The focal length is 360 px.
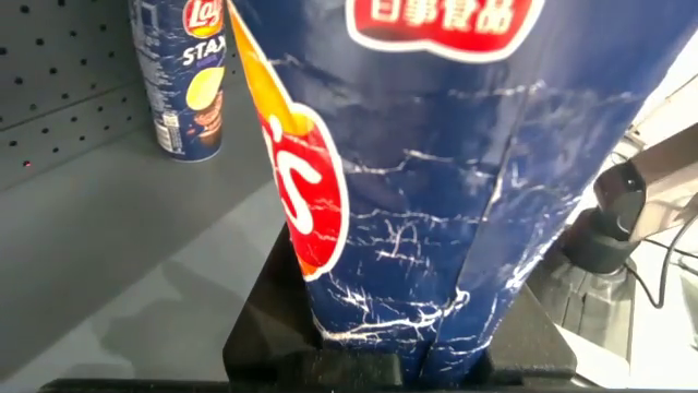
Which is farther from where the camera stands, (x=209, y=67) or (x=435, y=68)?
(x=209, y=67)

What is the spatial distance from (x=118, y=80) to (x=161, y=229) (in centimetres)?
15.2

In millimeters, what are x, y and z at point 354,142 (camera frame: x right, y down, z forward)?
(0, -7, 44)

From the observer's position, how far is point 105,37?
0.31 m

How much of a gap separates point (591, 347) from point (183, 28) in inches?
17.20

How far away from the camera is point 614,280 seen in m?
0.37

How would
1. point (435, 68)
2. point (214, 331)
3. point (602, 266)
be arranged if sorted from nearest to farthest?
point (435, 68), point (214, 331), point (602, 266)

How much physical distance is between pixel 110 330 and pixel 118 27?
257 mm

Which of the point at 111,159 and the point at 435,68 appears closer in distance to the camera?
the point at 435,68

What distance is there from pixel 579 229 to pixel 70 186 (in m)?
0.50

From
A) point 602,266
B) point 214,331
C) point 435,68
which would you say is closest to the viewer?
point 435,68

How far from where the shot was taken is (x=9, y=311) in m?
0.25

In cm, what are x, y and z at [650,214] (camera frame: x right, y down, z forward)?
(25.9, 1.0, 31.2)

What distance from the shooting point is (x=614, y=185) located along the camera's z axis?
0.32 metres

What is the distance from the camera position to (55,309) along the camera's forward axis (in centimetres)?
26.2

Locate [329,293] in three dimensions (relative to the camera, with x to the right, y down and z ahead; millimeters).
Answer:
(-4, 16, 63)

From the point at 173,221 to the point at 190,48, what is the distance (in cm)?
15.4

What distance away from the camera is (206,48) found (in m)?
0.31

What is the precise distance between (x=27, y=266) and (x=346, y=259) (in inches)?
13.22

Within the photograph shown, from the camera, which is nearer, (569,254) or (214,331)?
(214,331)

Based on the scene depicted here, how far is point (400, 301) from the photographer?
0.197 feet

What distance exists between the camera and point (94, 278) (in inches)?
11.13

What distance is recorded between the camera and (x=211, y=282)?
0.31 m
